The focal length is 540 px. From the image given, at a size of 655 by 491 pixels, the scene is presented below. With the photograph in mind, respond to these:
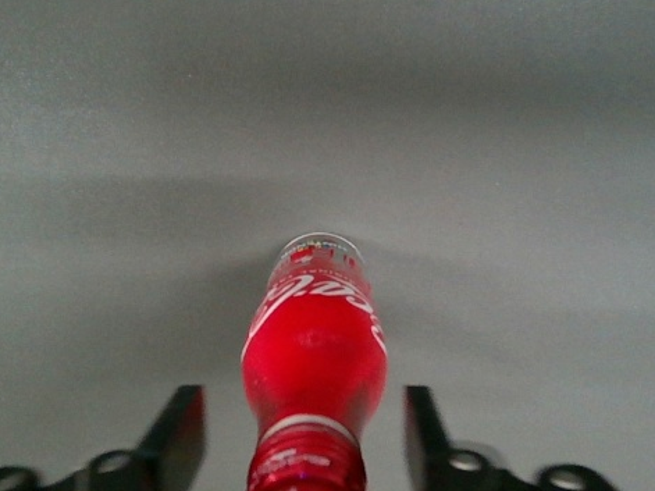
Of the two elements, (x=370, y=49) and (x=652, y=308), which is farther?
(x=652, y=308)

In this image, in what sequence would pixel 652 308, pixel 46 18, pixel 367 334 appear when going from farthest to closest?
pixel 652 308, pixel 46 18, pixel 367 334

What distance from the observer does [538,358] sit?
1.012ft

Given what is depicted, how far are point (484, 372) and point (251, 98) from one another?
0.660 ft

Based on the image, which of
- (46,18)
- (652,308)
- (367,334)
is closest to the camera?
(367,334)

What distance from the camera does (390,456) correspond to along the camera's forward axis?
1.047 feet

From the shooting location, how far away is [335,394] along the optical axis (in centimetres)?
14.6

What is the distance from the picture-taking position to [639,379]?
312 millimetres

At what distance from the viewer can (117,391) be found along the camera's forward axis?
30.8 centimetres

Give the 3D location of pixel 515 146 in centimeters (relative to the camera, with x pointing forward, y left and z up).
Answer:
(28.4, -10.1, 5.3)

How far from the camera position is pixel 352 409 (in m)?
0.145

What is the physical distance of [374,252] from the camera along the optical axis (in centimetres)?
29.4

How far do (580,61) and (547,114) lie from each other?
32 mm

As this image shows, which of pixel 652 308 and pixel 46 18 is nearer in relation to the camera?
pixel 46 18

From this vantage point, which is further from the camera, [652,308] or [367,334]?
[652,308]

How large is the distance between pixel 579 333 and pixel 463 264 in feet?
0.261

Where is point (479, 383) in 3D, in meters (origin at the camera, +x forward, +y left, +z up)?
(0.311, -0.087, -0.079)

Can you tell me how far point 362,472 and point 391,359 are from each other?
0.185m

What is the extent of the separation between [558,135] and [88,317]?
0.276 metres

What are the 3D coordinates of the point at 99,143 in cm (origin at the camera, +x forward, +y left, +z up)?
(28.0, 12.0, 5.4)

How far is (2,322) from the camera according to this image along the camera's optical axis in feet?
0.981

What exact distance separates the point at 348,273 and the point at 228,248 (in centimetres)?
9.7

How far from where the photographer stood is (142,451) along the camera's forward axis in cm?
11.4
